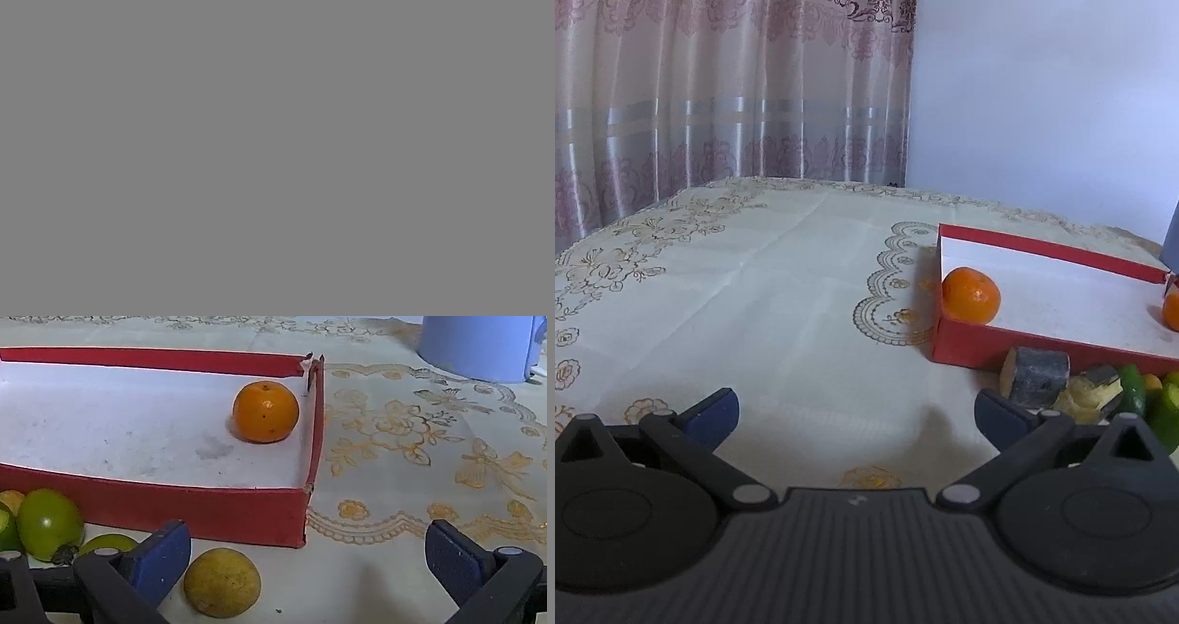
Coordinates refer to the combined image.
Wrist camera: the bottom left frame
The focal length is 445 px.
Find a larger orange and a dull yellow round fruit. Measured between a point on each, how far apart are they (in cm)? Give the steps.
Larger orange: pixel (265, 411), depth: about 29.1 cm
Dull yellow round fruit: pixel (222, 582), depth: about 16.2 cm
Gap in the image plane: about 6.9 cm
Depth gap = 29.1 - 16.2 = 12.9 cm
Straight-line distance = sqrt(gap in the image plane^2 + depth gap^2) = sqrt(6.9^2 + 12.9^2) = 14.6 cm
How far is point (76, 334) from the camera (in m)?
0.529
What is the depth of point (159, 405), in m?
0.346
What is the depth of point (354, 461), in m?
0.298
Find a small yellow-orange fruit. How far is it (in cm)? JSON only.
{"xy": [11, 501], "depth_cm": 18.6}
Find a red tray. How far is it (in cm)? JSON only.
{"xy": [207, 513], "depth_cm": 20.2}
